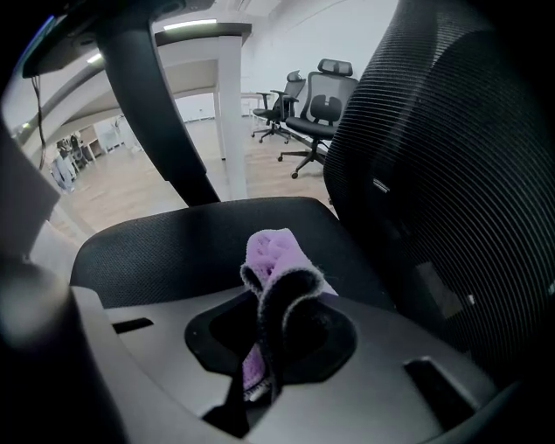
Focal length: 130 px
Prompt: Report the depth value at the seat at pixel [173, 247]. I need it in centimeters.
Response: 11.5 cm

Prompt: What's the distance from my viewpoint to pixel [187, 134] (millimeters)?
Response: 115 mm

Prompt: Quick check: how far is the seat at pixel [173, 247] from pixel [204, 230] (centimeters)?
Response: 3.8 cm

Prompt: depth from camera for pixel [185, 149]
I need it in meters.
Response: 0.122 m

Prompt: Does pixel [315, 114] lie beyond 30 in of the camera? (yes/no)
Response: Yes

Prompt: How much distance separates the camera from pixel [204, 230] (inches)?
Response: 5.2 in

